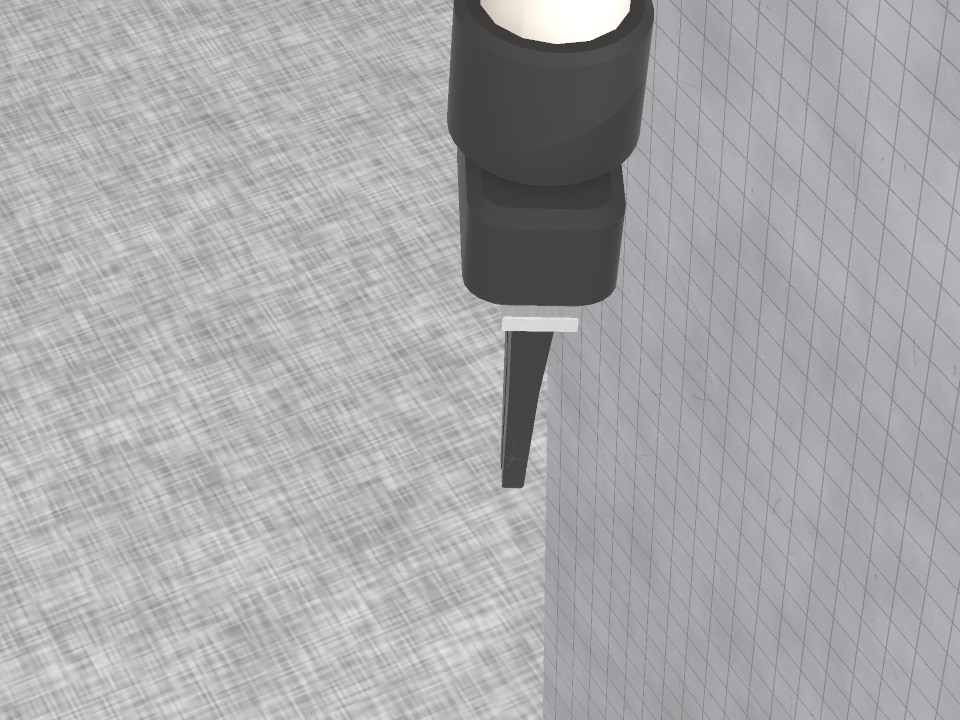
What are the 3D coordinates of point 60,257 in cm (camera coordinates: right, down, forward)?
(-40.8, -10.0, 261.3)

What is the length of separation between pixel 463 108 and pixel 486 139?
0.01m

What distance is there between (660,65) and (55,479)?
4.372 ft

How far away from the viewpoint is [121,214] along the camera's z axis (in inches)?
104.63

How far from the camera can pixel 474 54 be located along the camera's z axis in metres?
0.79

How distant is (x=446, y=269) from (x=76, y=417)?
39.0 centimetres

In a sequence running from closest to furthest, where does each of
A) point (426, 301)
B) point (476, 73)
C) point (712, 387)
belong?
point (476, 73) → point (712, 387) → point (426, 301)

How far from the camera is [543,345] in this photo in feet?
2.83

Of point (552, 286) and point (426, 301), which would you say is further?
point (426, 301)

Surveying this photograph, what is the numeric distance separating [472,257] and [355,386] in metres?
1.67

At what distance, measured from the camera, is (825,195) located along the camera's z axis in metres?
1.07

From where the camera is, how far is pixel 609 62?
0.78 meters

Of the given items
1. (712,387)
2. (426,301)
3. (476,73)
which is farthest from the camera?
(426,301)

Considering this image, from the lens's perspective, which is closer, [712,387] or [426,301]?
[712,387]

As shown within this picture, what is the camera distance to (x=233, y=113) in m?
2.77

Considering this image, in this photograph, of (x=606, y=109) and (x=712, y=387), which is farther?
(x=712, y=387)

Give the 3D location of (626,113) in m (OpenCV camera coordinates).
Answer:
(0.044, -0.073, 0.800)

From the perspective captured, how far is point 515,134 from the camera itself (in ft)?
2.60

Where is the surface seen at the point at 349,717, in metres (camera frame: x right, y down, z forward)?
(-0.107, 0.293, 2.205)

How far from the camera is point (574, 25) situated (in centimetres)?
77.4

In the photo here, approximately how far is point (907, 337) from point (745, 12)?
14.8 centimetres

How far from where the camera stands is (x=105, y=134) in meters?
2.75

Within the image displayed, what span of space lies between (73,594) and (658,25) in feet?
4.16
